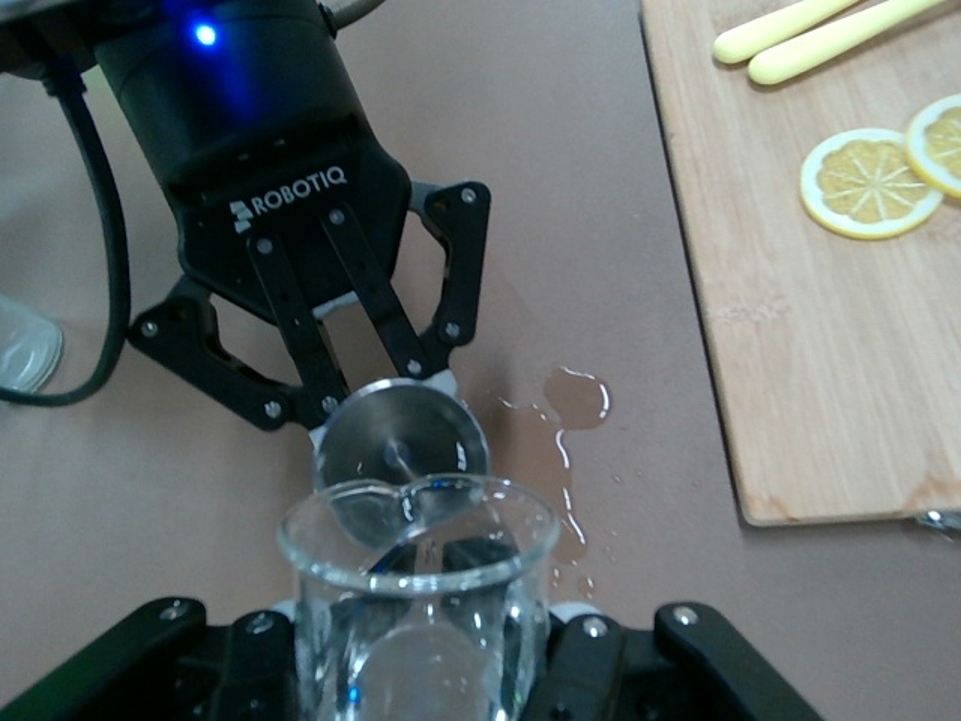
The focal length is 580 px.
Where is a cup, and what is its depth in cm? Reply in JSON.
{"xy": [422, 619], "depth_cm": 11.0}
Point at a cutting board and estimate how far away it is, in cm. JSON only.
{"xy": [832, 331], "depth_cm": 24.9}
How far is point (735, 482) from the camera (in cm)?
25.6
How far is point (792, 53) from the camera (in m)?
0.30
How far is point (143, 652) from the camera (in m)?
0.09
